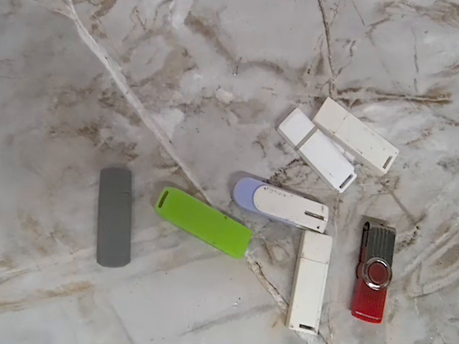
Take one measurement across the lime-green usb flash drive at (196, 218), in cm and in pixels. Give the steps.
True size ≈ 5.7 cm
Edge pixels: (159, 197), (247, 246)
Size in pixels = sqrt((247 - 159)^2 + (246 - 197)^2) = 101 px
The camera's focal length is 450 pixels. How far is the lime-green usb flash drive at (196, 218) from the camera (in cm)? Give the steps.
Depth = focal length * true size / size in pixels = 450 * 5.7 / 101 = 25.4 cm
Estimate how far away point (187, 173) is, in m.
0.272
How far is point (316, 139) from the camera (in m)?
0.275
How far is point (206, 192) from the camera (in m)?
0.272
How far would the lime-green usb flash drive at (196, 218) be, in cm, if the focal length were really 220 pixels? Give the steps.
Depth = focal length * true size / size in pixels = 220 * 5.7 / 101 = 12.4 cm
